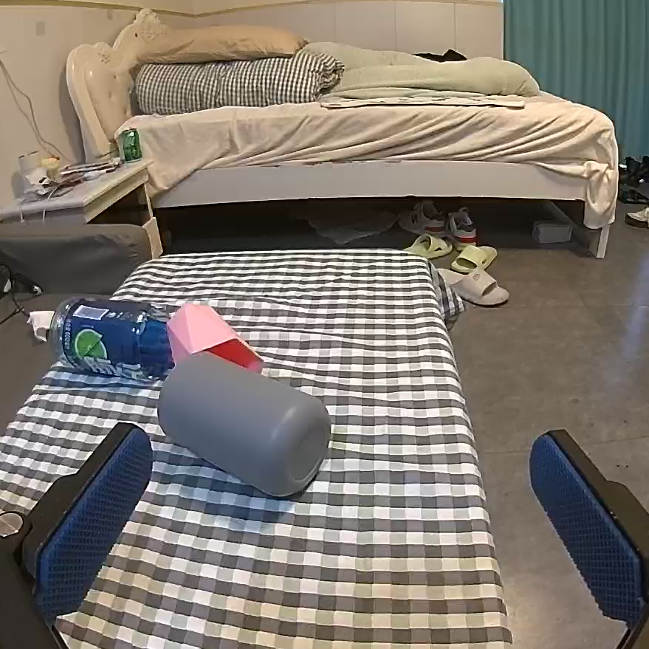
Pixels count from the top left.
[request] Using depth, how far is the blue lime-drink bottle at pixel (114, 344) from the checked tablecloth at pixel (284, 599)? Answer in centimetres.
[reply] 25 cm
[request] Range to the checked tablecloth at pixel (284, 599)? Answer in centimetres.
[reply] 21 cm
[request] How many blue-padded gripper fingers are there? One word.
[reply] Two
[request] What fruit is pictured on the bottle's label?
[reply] A green lime
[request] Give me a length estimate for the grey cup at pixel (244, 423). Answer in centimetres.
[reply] 11 cm
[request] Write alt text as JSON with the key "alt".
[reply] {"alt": "A gripper over a cloth-covered table holding a bottle and two cup-like objects, with a bed behind"}
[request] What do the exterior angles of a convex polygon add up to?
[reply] 360 degrees
